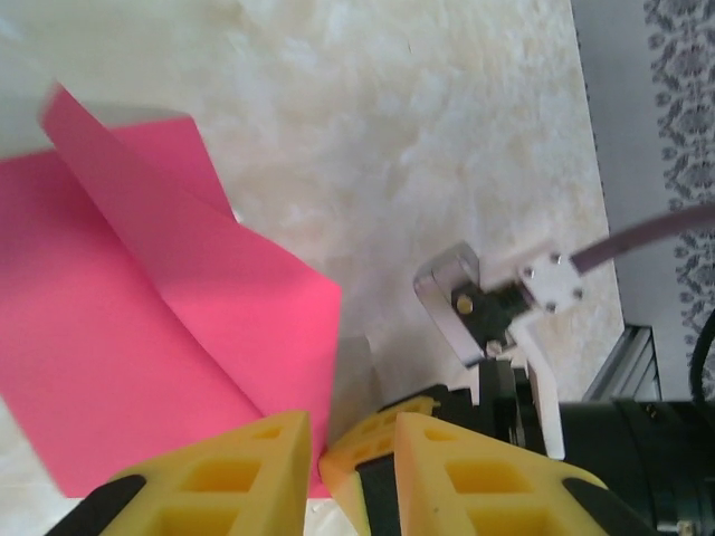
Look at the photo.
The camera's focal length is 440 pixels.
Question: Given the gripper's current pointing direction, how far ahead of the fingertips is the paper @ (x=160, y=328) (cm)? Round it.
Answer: Approximately 7 centimetres

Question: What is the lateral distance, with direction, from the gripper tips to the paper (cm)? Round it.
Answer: Left by 7 centimetres

